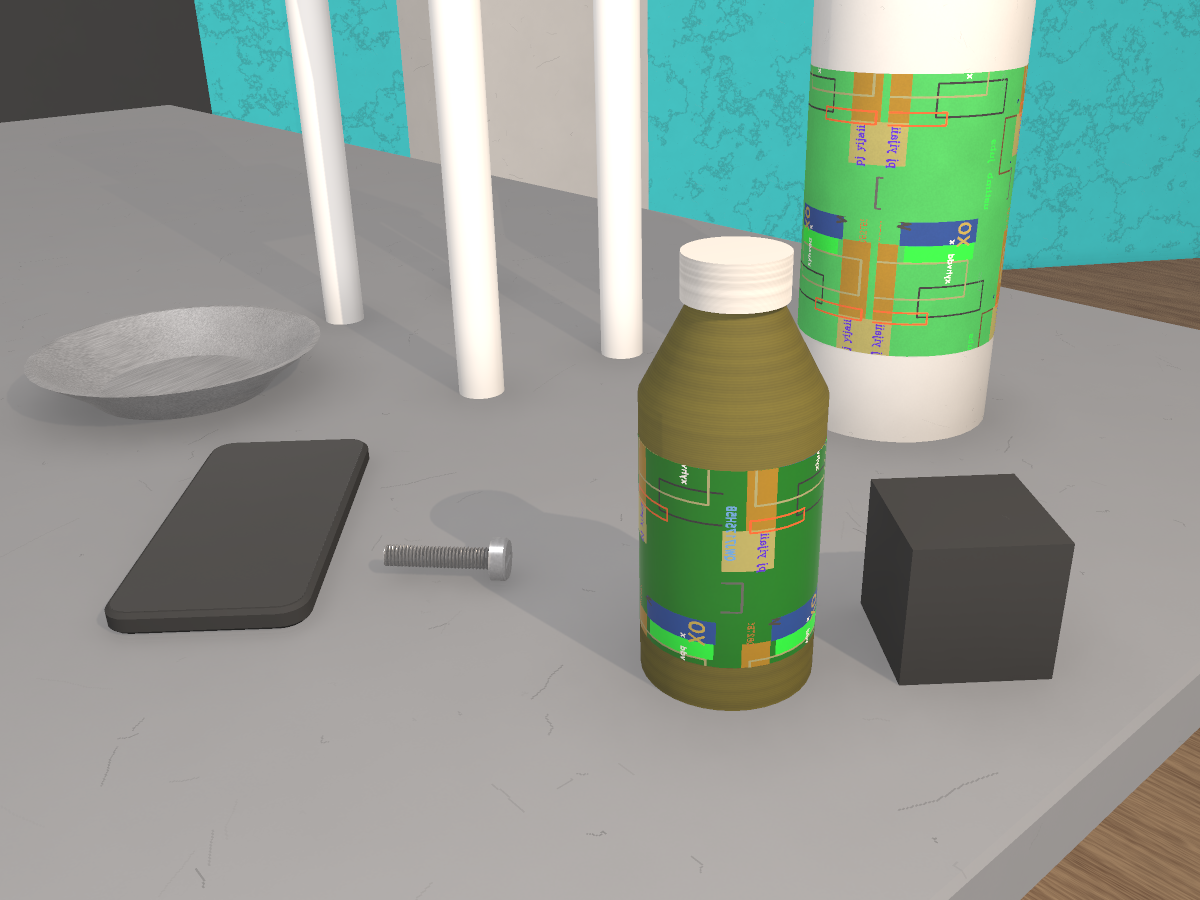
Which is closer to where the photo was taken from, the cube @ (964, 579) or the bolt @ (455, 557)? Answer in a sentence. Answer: The cube sits closer.
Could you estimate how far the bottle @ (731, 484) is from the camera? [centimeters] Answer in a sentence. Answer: I'd estimate 29.8 cm.
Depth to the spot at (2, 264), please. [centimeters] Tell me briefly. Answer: 82.3 cm, roughly.
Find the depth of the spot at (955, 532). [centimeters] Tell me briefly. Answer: Looks like 32.7 cm.
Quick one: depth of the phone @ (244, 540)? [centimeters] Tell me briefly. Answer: 41.2 cm.
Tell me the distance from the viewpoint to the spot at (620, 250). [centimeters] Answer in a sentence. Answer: It's roughly 58.2 cm from the lens.
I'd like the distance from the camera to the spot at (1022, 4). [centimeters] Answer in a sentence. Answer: Its depth is about 43.5 cm.
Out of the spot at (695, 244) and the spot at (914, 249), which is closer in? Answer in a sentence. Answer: The spot at (695, 244) is closer.
